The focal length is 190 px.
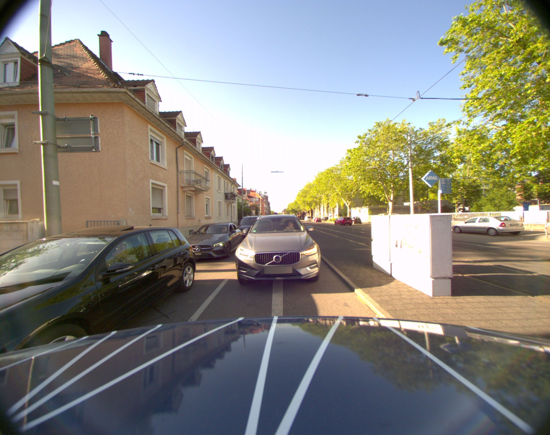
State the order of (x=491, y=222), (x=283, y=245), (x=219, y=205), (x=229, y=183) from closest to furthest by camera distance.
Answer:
(x=283, y=245)
(x=491, y=222)
(x=219, y=205)
(x=229, y=183)

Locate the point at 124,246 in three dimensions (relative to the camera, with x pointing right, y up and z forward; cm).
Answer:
(-226, -40, 288)

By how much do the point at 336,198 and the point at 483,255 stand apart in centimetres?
4442

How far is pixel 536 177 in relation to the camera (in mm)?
41386

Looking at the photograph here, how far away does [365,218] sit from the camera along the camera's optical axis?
141 feet

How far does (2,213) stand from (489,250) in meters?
22.3

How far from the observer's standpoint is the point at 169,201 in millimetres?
13011

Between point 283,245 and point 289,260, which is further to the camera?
point 283,245

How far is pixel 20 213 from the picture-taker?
9.27 meters

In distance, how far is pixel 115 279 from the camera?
237 cm

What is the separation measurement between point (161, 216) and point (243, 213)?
85.1ft

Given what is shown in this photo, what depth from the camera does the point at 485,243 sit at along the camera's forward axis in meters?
9.97

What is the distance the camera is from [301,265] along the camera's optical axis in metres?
3.81

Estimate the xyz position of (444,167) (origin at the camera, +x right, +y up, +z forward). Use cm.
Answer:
(2108, 656, 2416)

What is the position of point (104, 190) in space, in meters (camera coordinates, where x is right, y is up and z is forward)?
(-8.18, 1.36, 9.19)

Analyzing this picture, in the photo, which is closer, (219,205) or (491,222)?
(491,222)

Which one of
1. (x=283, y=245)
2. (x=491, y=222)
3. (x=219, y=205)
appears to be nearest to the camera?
(x=283, y=245)

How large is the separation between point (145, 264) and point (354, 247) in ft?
29.1

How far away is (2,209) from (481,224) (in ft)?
96.5

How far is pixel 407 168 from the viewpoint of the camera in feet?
100

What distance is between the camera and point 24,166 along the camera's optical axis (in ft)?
30.1

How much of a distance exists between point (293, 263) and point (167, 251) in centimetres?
253

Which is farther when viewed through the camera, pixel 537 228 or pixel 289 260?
pixel 537 228
